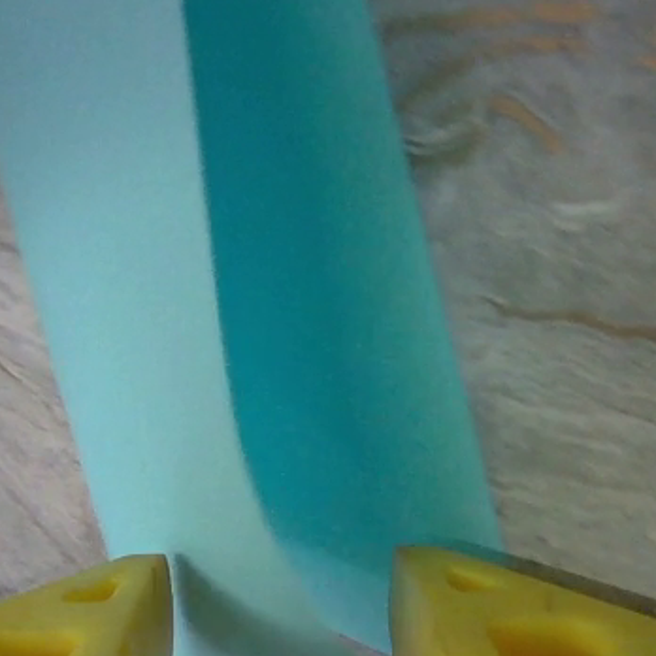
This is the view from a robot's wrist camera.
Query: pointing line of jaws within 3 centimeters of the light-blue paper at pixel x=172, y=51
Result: No.
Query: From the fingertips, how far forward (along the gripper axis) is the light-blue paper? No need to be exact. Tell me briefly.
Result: Approx. 4 centimeters.
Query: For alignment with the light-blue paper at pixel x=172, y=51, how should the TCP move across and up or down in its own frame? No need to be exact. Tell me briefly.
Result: Shift 1 centimeter to the left and 6 centimeters up.
